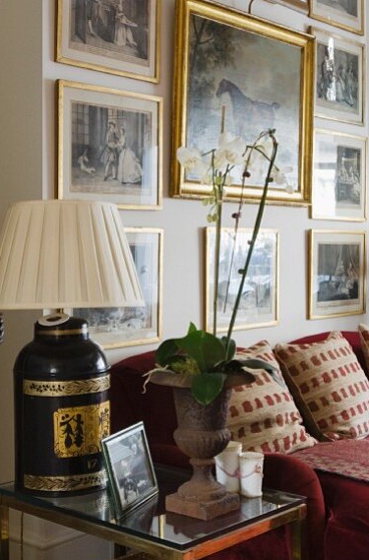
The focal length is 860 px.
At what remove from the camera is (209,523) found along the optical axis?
2.38 meters

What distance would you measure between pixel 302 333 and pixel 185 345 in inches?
83.5

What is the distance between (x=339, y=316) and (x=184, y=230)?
1.35m

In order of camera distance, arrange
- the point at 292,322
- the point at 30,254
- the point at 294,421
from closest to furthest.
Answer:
the point at 30,254 < the point at 294,421 < the point at 292,322

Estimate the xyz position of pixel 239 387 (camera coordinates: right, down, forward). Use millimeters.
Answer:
(204, 394, 3195)

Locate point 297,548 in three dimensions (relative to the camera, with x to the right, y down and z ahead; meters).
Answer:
(0.34, 0.79, 2.59)

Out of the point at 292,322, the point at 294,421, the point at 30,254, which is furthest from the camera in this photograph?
the point at 292,322

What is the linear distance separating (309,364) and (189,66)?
1386mm

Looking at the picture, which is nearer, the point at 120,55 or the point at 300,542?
the point at 300,542

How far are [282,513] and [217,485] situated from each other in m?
0.20

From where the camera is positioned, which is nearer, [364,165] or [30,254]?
[30,254]

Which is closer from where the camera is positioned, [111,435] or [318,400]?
[111,435]

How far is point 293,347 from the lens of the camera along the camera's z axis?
12.1 feet

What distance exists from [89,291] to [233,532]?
2.48ft

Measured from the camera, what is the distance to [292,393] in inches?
143

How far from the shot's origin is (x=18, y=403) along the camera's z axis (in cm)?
264

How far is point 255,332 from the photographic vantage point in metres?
4.14

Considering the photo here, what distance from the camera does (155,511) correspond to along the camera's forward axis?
2.50m

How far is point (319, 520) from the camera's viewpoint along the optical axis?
8.63 feet

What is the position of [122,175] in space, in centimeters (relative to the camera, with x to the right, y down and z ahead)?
(-25, -42, 344)

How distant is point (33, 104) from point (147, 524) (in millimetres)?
1609

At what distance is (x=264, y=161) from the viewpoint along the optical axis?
12.9 feet

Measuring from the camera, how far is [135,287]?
2.54m
